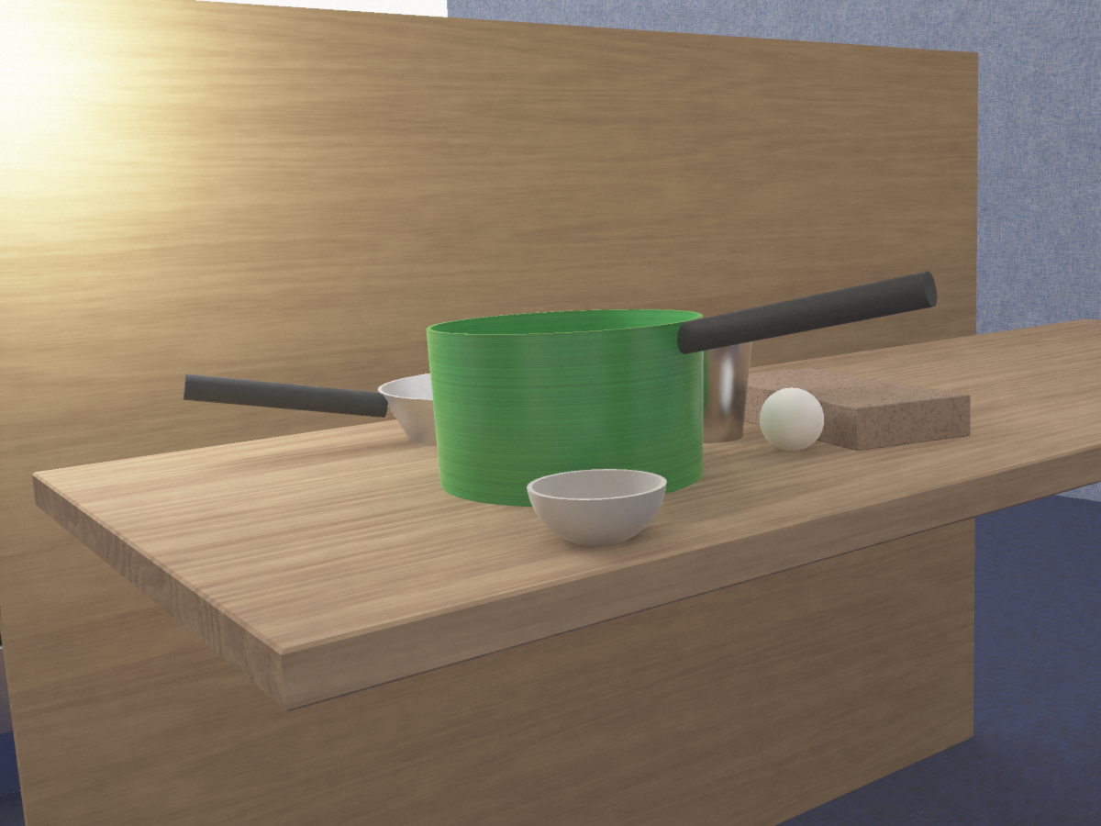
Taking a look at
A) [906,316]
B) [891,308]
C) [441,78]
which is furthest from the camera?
[906,316]

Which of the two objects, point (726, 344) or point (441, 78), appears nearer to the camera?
point (726, 344)

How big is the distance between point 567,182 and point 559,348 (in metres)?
0.80

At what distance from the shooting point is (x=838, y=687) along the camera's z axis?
6.257ft

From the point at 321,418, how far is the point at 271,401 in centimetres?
34.9

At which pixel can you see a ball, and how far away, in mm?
(791,419), 891 mm

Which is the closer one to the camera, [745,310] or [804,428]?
[745,310]

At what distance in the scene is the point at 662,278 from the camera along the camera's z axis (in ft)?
5.29

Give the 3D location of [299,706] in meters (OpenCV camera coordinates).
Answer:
(-0.115, 0.134, 0.534)

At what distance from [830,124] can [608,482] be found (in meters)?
1.21

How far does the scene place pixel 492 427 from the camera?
30.61 inches

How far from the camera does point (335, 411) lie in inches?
40.33

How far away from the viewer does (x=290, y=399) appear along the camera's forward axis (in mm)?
1006

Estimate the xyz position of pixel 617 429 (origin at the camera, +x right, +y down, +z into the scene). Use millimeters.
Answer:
(44, 11, 768)

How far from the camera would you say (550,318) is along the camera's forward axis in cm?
94.5

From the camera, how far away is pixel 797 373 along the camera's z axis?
1117 millimetres

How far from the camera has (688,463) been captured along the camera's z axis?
811 millimetres

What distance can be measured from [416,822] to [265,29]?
966mm

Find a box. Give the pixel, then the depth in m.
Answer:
(868,407), 0.903 m
